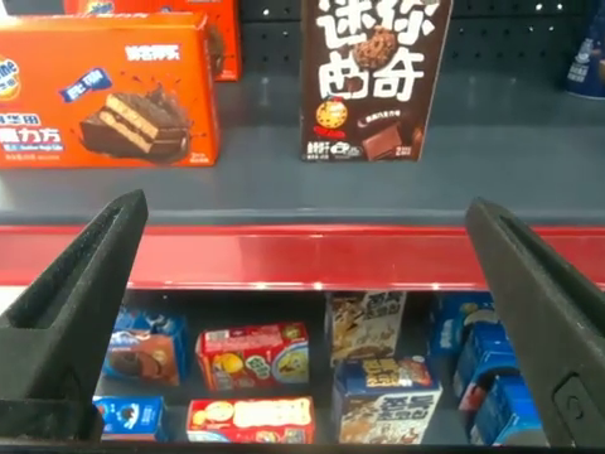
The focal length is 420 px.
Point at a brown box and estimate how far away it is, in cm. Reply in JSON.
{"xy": [372, 39], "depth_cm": 25.7}
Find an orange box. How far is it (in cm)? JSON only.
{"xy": [85, 88], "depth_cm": 27.3}
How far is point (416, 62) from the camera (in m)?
0.267
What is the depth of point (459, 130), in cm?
35.8
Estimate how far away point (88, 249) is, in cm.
10.1
